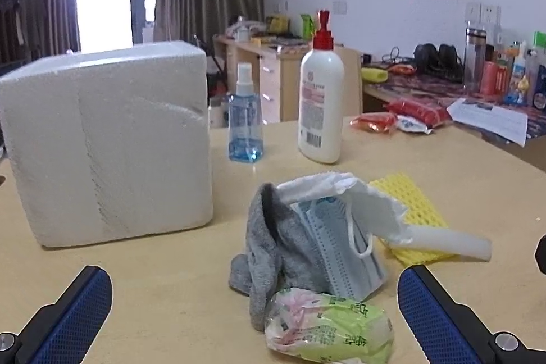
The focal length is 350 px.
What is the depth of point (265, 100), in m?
2.003
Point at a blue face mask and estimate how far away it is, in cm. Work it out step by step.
Position in the image: (355, 273)
Edge pixels: (320, 256), (365, 236)
Span in pixels = sqrt((365 - 320)^2 + (256 - 236)^2) = 49 px
Actual span: about 3.1 cm
Distance from the camera = focal length * actual span / span in pixels = 350 * 3.1 / 49 = 22.1 cm
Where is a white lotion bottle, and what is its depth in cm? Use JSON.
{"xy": [321, 119], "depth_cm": 42.4}
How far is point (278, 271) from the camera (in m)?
0.212
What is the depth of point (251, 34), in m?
2.633
